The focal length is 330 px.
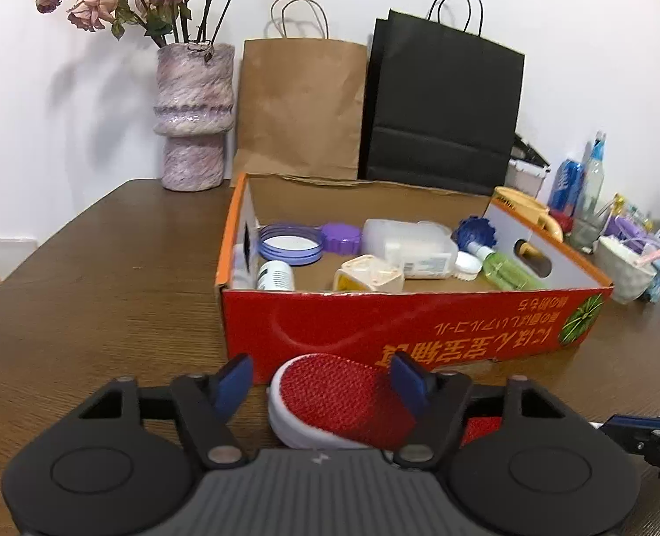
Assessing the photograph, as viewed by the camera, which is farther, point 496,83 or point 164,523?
point 496,83

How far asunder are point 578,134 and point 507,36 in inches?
12.00

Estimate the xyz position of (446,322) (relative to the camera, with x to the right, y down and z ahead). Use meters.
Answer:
(0.068, 0.032, 0.182)

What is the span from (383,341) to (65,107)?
0.759 metres

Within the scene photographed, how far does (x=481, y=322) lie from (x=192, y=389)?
0.172m

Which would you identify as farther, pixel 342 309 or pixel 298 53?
pixel 298 53

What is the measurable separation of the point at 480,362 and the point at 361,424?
0.137 m

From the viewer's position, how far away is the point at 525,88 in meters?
0.531

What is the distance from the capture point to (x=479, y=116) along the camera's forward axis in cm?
45.7

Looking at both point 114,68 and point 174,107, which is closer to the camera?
point 174,107

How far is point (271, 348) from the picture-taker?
0.547 feet

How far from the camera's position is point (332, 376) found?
154mm

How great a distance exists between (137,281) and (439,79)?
491 millimetres

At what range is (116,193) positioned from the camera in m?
0.460

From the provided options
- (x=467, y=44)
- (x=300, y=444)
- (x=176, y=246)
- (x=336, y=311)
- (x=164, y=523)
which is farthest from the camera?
(x=467, y=44)

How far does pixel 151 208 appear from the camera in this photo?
0.409 meters

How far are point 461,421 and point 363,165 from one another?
479mm

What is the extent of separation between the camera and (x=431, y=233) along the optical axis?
0.325 meters

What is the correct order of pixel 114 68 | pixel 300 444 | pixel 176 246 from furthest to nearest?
1. pixel 114 68
2. pixel 176 246
3. pixel 300 444

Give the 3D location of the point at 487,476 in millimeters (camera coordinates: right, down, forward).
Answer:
(30, 39, 47)

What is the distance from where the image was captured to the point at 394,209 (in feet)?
1.265

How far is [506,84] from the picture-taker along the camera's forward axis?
428mm

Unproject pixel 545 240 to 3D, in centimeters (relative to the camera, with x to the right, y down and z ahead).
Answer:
(24.7, -3.3, 31.5)
